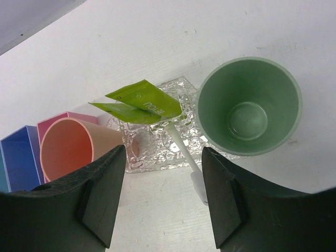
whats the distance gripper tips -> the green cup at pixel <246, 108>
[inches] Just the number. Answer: 7.6
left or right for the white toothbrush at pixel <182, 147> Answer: right
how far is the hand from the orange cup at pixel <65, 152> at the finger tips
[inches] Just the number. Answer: 7.8
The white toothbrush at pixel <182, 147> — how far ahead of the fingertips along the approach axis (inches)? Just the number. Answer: 4.1
